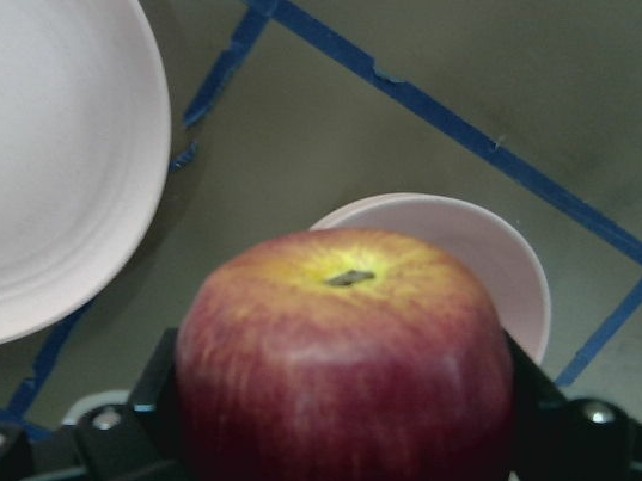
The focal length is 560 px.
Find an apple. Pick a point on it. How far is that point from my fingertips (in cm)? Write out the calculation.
Where the fingertips would meet: pixel (331, 353), depth: about 15.9 cm
Apple: pixel (343, 362), depth: about 10.8 cm
Forward = object depth - fingertip depth = 10.8 - 15.9 = -5.1 cm
Right of the fingertips: about -0.1 cm
Down from the fingertips: about -1.1 cm
Total distance = sqrt(forward^2 + right^2 + down^2) = sqrt((-5.1)^2 + (-0.1)^2 + (-1.1)^2) = 5.2 cm
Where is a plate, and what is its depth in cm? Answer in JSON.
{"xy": [35, 99], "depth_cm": 23.0}
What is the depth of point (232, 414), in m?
0.110
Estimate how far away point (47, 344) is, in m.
0.267
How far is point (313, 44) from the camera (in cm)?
23.9
